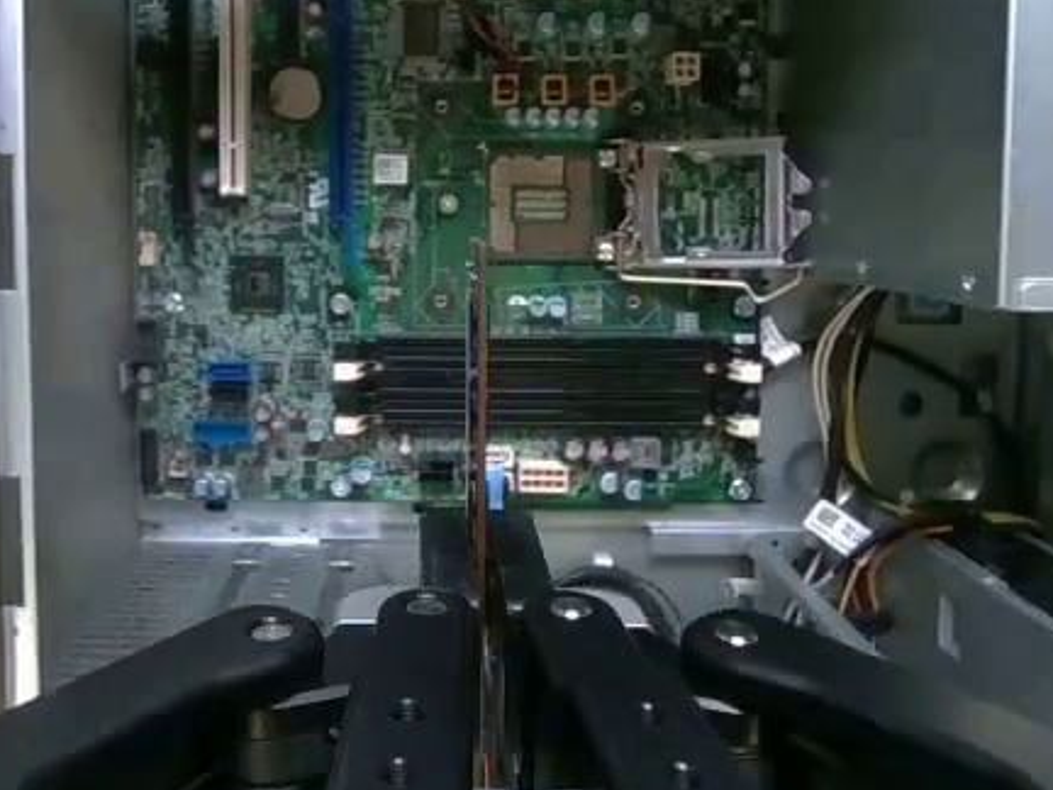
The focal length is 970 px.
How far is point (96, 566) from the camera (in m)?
0.343
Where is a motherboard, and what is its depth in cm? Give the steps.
Pixel: (376, 93)
Opposite edges: (138, 188), (769, 198)
Apparent size = √((769 - 138)² + (198 - 188)²) = 631 px
True size ≈ 24.3 cm
Distance = focal length · true size / apparent size = 970 · 24.3 / 631 = 37.4 cm
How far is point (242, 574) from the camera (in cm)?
36.2
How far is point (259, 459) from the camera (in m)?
0.385
